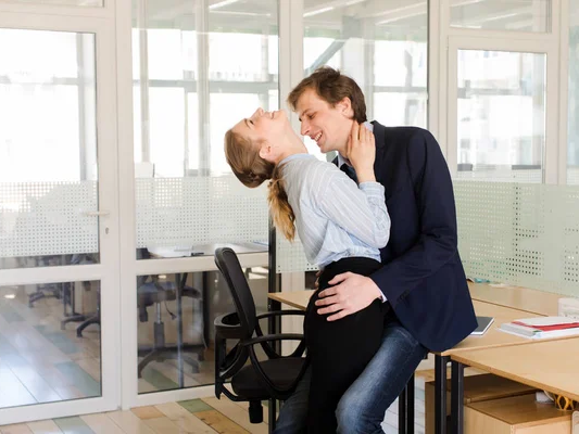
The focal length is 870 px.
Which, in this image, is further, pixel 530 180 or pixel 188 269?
pixel 530 180

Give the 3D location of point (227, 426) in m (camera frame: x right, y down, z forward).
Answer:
(-0.29, 0.98, 4.04)

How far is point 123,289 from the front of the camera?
174 inches

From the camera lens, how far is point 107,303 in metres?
4.40

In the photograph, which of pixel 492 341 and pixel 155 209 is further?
pixel 155 209

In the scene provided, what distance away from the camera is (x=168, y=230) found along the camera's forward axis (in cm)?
448

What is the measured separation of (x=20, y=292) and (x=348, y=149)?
249 centimetres

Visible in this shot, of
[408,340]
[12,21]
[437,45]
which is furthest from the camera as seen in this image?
[437,45]

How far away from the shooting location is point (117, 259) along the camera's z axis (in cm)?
439

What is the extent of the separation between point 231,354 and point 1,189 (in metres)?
1.68

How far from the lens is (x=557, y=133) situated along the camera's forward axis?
558 centimetres

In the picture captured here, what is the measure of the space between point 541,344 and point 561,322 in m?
0.25

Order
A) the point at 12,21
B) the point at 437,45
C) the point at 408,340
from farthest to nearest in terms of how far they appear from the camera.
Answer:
the point at 437,45 > the point at 12,21 > the point at 408,340

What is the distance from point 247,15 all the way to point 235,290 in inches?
85.6

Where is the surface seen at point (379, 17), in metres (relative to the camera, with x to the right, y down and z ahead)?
(0.52, -1.15, 5.01)

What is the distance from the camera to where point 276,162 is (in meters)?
2.25

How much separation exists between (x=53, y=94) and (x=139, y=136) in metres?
0.46

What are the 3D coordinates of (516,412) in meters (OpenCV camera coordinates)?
(0.64, 0.55, 2.43)

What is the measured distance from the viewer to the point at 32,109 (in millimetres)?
4232

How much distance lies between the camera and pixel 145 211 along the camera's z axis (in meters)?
4.44

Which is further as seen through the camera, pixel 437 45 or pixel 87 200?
pixel 437 45

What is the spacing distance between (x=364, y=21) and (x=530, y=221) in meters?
2.12

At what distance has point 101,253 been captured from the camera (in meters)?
4.36
